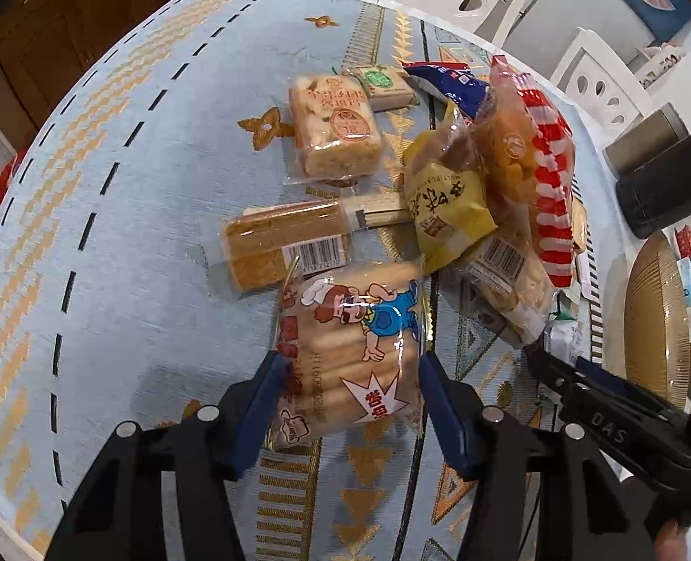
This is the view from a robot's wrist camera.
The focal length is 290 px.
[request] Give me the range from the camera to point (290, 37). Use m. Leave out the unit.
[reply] 0.218
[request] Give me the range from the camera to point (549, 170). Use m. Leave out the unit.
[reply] 0.094
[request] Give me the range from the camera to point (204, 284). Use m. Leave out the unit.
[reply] 0.145
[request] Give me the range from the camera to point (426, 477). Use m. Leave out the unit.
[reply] 0.143
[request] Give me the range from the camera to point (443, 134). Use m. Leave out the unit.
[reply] 0.151
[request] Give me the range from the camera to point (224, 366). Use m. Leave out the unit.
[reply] 0.137
